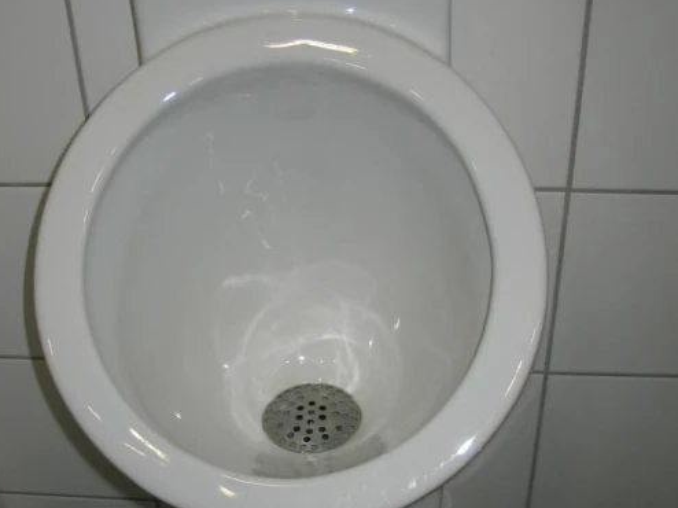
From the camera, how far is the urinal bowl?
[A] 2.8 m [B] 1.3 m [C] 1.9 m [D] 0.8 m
[B]
